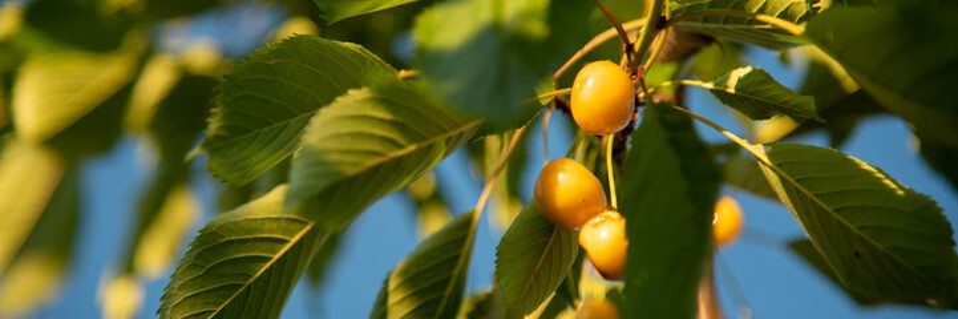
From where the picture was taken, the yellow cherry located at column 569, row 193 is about 9.1 inches away.
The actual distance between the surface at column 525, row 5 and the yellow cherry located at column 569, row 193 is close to 3.5 inches.
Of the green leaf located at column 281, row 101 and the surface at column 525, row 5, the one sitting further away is the green leaf located at column 281, row 101.
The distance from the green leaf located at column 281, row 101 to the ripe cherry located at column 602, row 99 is 3.6 inches.
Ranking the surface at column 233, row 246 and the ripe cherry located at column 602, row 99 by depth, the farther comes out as the surface at column 233, row 246.
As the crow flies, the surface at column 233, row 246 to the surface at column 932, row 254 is 8.4 inches.
